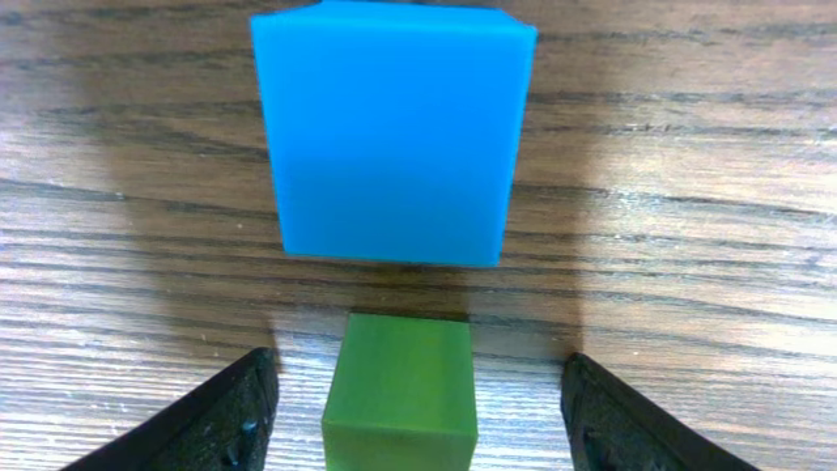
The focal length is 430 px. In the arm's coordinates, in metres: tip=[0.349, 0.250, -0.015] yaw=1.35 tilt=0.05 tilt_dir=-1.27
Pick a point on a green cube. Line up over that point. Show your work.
Green cube: at (399, 419)
Spot straight below the gripper: (418, 370)
Gap right in the image ≈ -0.002 m
Gap up in the image ≈ 0.015 m (measured parallel to the ground, though from here the point appears below the landing spot)
Image right, in the arm's axes = (cos(yaw), sin(yaw)) = (cos(1.35), sin(1.35)) = (0.219, 0.976)
Image up, in the arm's axes = (-sin(yaw), cos(yaw)) = (-0.976, 0.219)
Move = gap right · image right + gap up · image up = -0.002 · (0.219, 0.976) + 0.015 · (-0.976, 0.219) = (-0.015, 0.001) m
New position = tip + move = (0.349, 0.250) + (-0.015, 0.001) = (0.334, 0.251) m
Distance to move = √((-0.015)² + 0.001²) = 0.015 m
Lined up to begin with (within 0.02 m)? 0.015 < 0.02, so yes
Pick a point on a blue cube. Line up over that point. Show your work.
Blue cube: at (394, 80)
Spot straight below the gripper: (418, 370)
Gap right in the image ≈ -0.002 m
Gap up in the image ≈ 0.069 m
Image right, in the arm's axes = (cos(yaw), sin(yaw)) = (cos(1.35), sin(1.35)) = (0.219, 0.976)
Image up, in the arm's axes = (-sin(yaw), cos(yaw)) = (-0.976, 0.219)
Move = gap right · image right + gap up · image up = -0.002 · (0.219, 0.976) + 0.069 · (-0.976, 0.219) = (-0.068, 0.013) m
New position = tip + move = (0.349, 0.250) + (-0.068, 0.013) = (0.281, 0.263) m
Distance to move = √((-0.068)² + 0.013²) = 0.069 m
Lined up to begin with (within 0.02 m)? 0.069 ≥ 0.02, so no
